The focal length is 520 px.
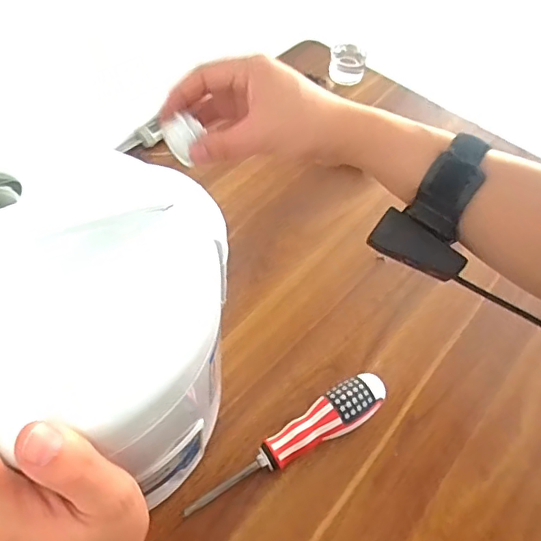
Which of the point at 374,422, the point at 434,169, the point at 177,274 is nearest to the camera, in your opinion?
the point at 177,274

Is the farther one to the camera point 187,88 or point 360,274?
point 360,274

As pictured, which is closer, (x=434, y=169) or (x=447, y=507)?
(x=434, y=169)

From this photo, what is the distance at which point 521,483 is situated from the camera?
427mm

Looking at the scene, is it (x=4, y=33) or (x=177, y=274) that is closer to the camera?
(x=177, y=274)

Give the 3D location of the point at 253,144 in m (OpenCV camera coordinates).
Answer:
(-0.013, -0.097, 0.399)

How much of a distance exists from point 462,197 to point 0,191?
300 mm

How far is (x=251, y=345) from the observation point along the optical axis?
19.07 inches

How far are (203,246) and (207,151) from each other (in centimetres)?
12.2

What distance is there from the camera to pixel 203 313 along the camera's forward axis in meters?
0.30

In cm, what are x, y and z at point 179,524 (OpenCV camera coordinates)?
(-6.9, 19.3, 39.5)

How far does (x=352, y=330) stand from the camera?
508 mm

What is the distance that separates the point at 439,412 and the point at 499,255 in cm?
16.3

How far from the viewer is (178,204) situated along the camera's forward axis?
1.014 feet

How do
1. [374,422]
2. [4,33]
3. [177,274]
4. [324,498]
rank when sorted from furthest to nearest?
[4,33]
[374,422]
[324,498]
[177,274]

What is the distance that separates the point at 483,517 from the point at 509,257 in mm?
208

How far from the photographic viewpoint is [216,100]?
44.5cm

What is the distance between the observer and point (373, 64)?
2.43 meters

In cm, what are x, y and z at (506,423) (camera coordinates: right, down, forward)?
(21.0, 13.6, 46.2)

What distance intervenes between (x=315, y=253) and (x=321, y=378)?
0.479 feet

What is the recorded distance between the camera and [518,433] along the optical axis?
1.503 ft

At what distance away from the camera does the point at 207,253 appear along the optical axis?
307 millimetres
